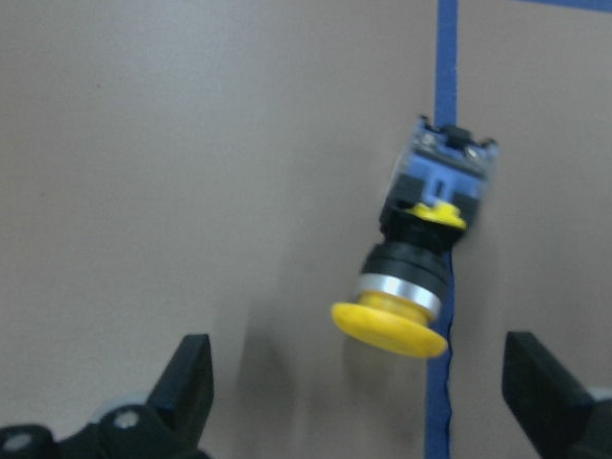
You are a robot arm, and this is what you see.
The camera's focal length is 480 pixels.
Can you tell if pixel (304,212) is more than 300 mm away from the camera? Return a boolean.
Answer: False
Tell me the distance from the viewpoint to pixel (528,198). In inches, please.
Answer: About 8.7 in.
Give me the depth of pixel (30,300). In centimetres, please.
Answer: About 19.5 cm.
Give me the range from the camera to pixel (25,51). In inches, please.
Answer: About 9.5 in.
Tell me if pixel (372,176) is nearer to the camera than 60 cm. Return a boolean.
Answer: True
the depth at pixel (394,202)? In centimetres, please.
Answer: About 18.2 cm.
